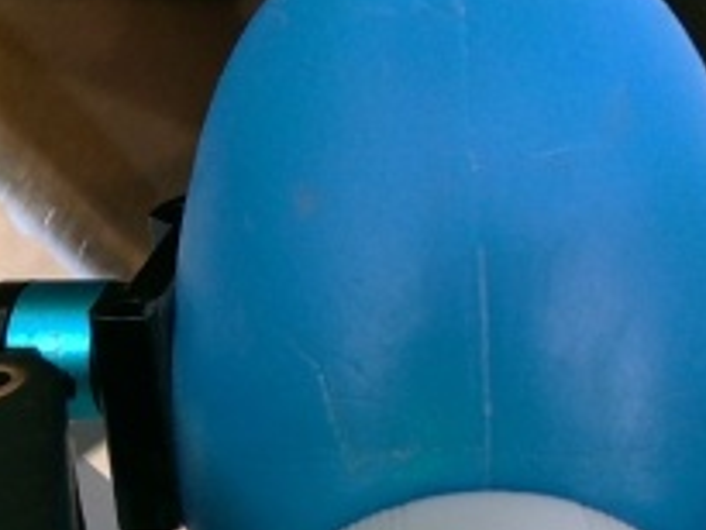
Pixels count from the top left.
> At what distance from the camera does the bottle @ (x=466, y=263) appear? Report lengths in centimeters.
7 centimeters.
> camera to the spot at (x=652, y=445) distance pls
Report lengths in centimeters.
7 centimeters.
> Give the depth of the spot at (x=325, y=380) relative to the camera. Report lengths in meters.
0.07 meters.
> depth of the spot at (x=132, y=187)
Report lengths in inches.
4 inches.
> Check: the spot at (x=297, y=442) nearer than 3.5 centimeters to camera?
No.
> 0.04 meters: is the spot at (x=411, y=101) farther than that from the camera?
Yes.
